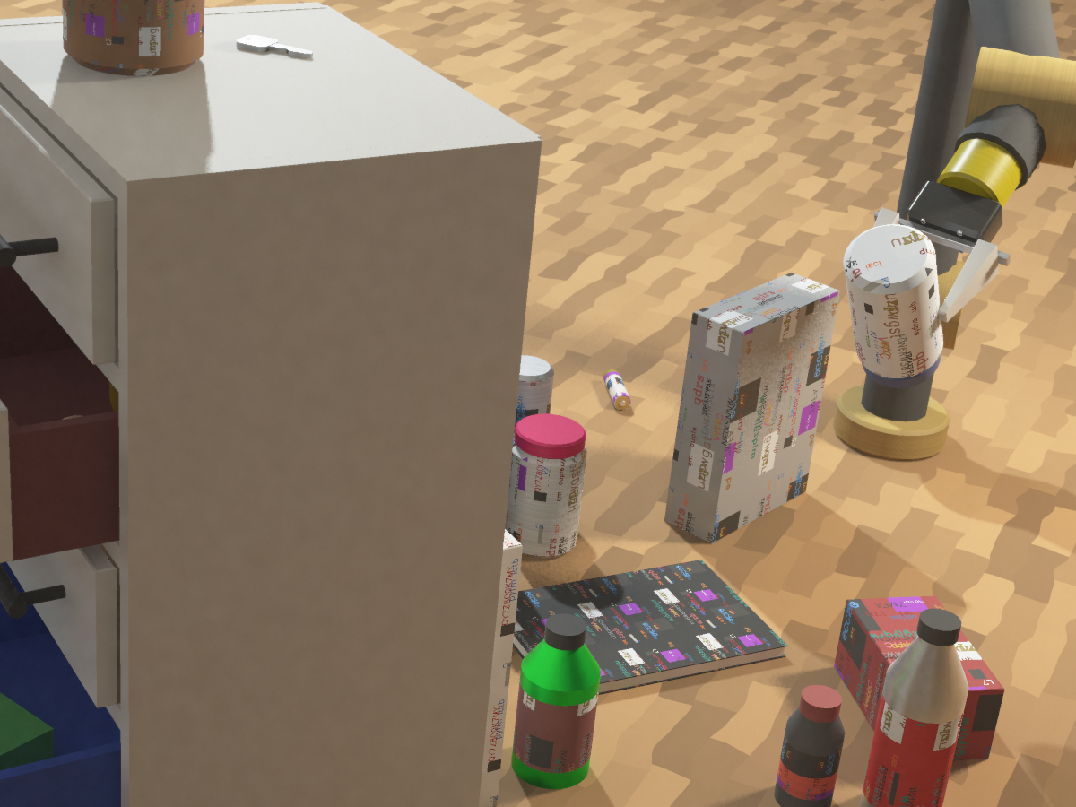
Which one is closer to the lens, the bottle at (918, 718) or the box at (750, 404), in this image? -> bottle
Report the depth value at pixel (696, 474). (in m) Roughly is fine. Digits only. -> 1.8
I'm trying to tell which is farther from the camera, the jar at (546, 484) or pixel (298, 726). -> jar at (546, 484)
